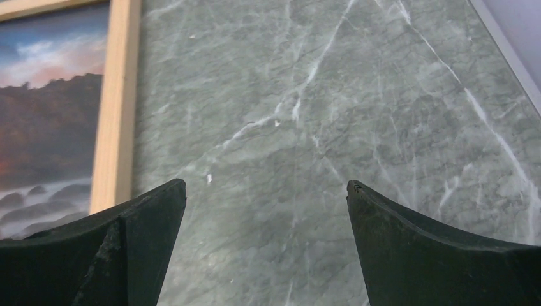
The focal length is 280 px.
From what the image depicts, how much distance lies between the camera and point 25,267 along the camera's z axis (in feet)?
0.181

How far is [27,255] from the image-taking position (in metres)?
0.056

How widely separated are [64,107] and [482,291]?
0.323 meters

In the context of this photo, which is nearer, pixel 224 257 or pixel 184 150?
pixel 224 257

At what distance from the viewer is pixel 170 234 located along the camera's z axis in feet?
0.420

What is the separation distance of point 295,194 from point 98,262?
149 millimetres

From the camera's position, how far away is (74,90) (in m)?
0.265

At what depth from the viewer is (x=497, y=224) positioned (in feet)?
0.617

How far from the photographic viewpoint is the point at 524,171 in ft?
0.650

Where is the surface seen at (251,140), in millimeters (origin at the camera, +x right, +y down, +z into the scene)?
(-20, -9, 232)

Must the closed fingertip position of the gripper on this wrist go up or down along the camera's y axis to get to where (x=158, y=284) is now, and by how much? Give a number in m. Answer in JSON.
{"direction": "down", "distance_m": 0.038}

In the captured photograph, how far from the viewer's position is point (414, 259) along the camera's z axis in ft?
0.253

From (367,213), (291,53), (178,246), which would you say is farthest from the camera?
(291,53)

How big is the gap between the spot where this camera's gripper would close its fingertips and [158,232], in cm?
5.7

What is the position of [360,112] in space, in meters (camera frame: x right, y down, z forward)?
(0.071, -0.033, 0.229)

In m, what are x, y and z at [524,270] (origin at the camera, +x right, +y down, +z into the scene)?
(0.041, 0.020, 0.045)

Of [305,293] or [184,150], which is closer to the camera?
[305,293]

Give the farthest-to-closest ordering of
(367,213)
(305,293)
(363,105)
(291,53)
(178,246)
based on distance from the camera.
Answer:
(291,53)
(363,105)
(178,246)
(305,293)
(367,213)

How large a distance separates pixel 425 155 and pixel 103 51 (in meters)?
0.315

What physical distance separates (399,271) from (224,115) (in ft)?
0.627

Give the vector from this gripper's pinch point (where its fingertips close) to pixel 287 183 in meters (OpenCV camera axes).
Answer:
(0.015, 0.006, 0.066)

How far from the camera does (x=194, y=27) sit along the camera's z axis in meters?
0.285

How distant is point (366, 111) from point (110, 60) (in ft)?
0.781

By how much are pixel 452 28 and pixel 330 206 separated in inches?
7.82

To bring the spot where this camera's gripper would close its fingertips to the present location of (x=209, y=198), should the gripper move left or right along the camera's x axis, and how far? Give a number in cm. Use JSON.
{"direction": "left", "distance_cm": 4.6}

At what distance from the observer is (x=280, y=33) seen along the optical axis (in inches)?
10.60

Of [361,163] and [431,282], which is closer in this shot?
[431,282]
